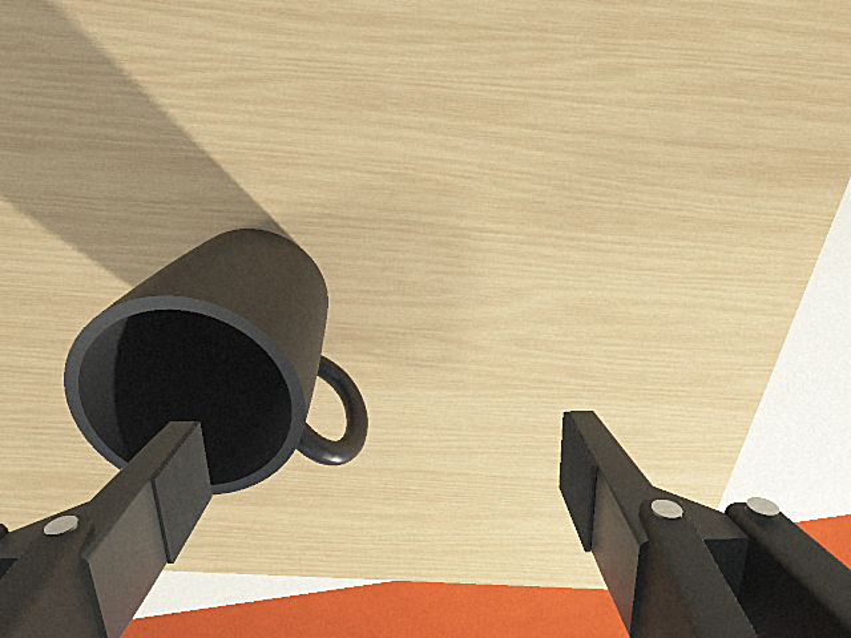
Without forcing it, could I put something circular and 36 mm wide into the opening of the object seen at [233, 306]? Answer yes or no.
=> yes
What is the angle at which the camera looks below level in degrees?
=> 65
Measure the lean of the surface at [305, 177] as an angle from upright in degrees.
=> 90
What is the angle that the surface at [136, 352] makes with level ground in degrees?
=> 87
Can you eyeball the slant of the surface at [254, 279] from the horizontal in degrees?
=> 88
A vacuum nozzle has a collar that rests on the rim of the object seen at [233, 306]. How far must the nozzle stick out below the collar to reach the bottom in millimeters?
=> 91
